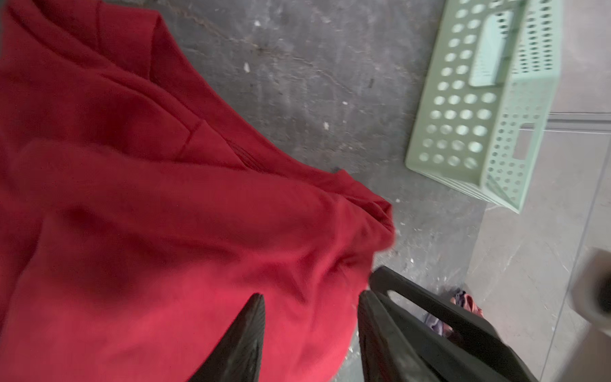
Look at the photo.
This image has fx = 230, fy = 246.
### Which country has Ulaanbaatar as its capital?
Mongolia

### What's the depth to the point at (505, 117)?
about 17 in

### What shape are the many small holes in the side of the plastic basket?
The small holes are round or oval.

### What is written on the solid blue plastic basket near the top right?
The plastic basket is pale green rather than blue, and no writing can be seen on it.

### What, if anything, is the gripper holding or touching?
Red fabric

